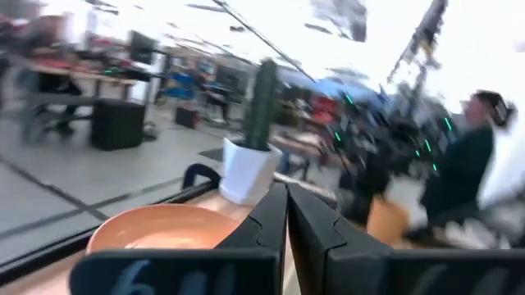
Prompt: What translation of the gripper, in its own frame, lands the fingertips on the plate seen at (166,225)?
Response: left 18.1 centimeters; down 22.5 centimeters; forward 29.0 centimeters

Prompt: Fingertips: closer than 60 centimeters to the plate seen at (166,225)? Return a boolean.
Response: true

